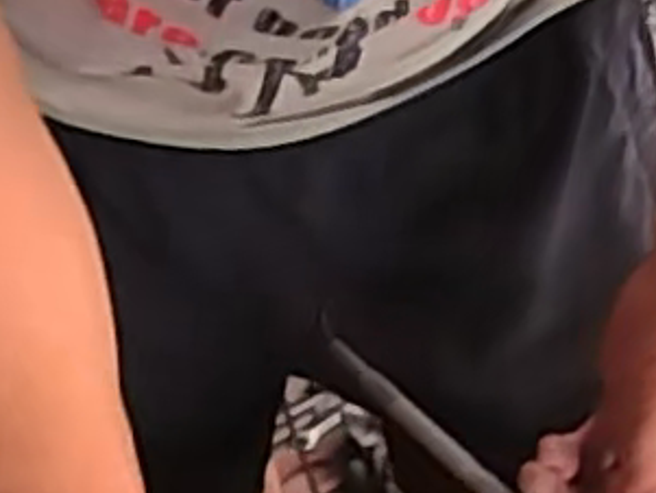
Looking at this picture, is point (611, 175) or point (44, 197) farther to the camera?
point (611, 175)

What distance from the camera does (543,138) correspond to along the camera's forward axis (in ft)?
1.850

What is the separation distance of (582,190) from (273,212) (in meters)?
0.142

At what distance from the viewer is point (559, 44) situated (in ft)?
1.791

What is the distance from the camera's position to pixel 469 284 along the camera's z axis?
582 mm

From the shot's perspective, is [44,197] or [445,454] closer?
[44,197]

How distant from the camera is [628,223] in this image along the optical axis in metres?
0.603

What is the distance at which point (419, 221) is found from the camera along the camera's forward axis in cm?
56.9

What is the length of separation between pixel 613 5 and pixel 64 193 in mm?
267

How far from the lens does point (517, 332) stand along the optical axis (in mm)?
599

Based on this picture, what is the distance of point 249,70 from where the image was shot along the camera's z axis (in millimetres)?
406

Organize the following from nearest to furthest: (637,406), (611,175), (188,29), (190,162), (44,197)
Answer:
1. (188,29)
2. (44,197)
3. (637,406)
4. (190,162)
5. (611,175)

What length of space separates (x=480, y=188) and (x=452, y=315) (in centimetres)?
5.8

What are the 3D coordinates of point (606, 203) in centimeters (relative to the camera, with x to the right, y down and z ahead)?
(12.3, -1.9, 59.3)

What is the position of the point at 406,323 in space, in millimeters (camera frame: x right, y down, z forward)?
(34, 34, 584)

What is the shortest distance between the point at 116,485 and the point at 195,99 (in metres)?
0.126

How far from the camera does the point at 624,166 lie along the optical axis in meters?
0.595

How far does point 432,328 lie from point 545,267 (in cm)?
5.7

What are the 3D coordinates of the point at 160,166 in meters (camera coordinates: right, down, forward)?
(-0.065, -0.031, 0.529)

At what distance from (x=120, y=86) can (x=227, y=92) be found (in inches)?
1.40

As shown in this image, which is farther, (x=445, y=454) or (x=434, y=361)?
(x=434, y=361)

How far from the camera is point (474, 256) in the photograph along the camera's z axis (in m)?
0.578

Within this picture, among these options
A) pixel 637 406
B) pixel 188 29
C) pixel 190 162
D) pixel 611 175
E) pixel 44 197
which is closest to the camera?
pixel 188 29
